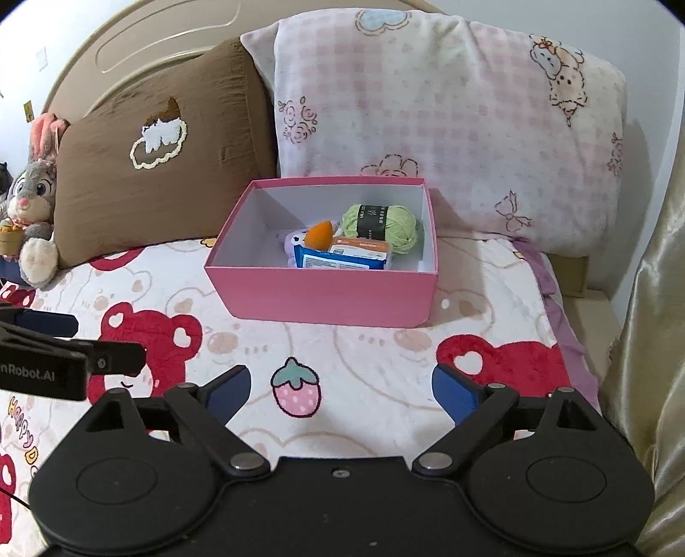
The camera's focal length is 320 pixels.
| larger camera distance the surface at <444, 385> or the surface at <368, 359> | the surface at <368, 359> |
| larger camera distance the surface at <309, 525> or the surface at <231, 257> | the surface at <231, 257> |
| larger camera distance the surface at <481, 363> or the surface at <292, 201> | the surface at <292, 201> |
| line length the surface at <309, 525> to the surface at <203, 256> | 0.57 m |
| depth of the surface at <203, 256> | 0.55 m |
